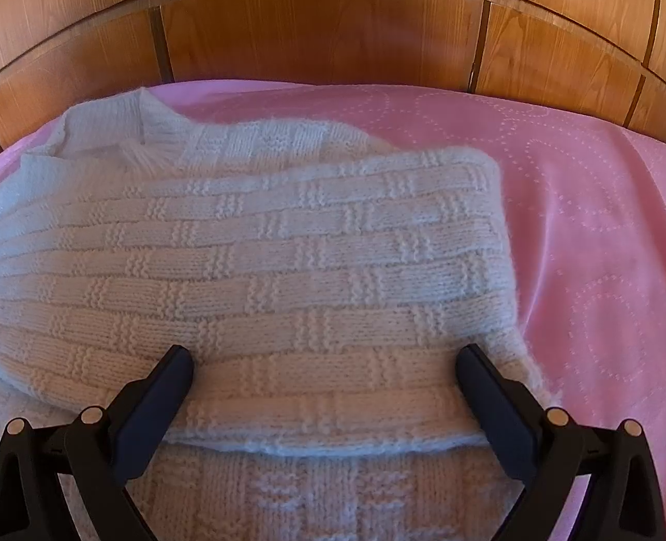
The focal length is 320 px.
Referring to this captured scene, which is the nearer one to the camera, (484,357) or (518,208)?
(484,357)

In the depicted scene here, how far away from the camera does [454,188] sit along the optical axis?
0.443 ft

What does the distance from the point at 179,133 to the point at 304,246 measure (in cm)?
12.5

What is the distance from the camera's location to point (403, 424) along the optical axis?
3.57 inches

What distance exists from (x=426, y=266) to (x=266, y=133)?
12.2 centimetres

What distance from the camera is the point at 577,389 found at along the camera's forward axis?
0.382ft

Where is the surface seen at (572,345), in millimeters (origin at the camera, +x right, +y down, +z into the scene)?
(126, 40, 130)

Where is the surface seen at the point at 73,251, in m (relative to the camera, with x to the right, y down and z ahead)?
(-0.138, -0.009, 0.130)

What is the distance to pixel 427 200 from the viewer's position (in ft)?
0.441

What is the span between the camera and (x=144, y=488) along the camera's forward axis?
0.263 ft

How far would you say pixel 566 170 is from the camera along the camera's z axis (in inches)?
8.84

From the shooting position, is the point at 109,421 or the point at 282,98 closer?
the point at 109,421

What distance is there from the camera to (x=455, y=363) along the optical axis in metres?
0.104

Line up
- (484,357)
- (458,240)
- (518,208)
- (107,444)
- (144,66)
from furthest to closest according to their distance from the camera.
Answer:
(144,66)
(518,208)
(458,240)
(484,357)
(107,444)

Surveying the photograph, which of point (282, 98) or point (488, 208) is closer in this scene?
point (488, 208)

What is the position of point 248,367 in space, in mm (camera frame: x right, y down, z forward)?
(-29, 33, 103)

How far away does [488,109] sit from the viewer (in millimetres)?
290

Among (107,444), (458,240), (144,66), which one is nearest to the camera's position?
(107,444)

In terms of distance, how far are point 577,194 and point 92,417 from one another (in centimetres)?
31.9

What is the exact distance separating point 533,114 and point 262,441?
1.369 ft

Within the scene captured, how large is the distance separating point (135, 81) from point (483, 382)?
1.501ft

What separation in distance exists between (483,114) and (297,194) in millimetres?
254

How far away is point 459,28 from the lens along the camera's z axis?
289mm
